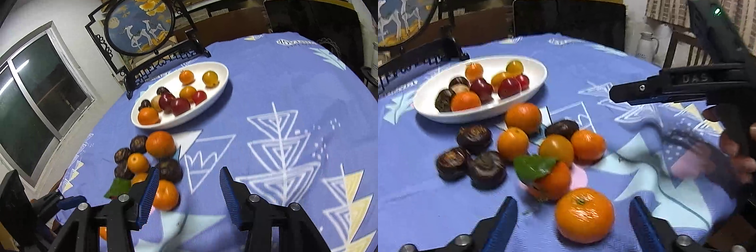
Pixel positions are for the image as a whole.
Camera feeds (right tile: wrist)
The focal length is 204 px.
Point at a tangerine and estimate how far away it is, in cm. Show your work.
Location: (584, 214)
Endpoints: (554, 216), (614, 216)
Size in pixels = 614 - 554 = 60 px
Actual size ≈ 4.3 cm
Depth = focal length * actual size / size in pixels = 204 * 4.3 / 60 = 14.6 cm
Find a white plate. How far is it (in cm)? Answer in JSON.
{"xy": [482, 113], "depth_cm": 25.3}
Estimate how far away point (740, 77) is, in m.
0.113
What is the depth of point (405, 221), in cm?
14.5
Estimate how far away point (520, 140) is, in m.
0.209
